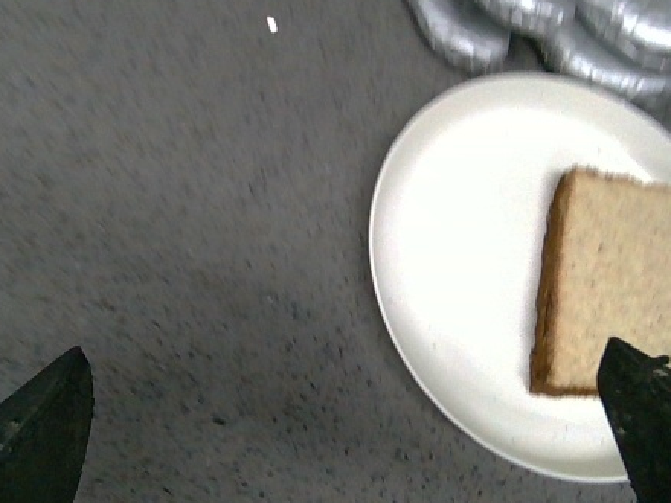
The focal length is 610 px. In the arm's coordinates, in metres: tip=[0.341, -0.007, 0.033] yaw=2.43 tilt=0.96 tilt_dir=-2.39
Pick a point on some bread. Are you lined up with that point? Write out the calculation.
Bread: at (656, 267)
Where the gripper would land if lowered straight down: (237, 459)
Gap right in the picture ≈ 0.185 m
Gap up in the picture ≈ 0.087 m
Picture right, in the arm's axes = (cos(yaw), sin(yaw)) = (cos(2.43), sin(2.43)) = (-0.757, 0.653)
Picture up, in the arm's axes = (-sin(yaw), cos(yaw)) = (-0.653, -0.757)
Move = gap right × picture right + gap up × picture up = 0.185 × (-0.757, 0.653) + 0.087 × (-0.653, -0.757) = (-0.197, 0.055) m
New position = tip + move = (0.341, -0.007) + (-0.197, 0.055) = (0.144, 0.048) m
Distance to move = √((-0.197)² + 0.055²) = 0.205 m
Lined up (within 0.02 m)? 0.205 ≥ 0.02, so no
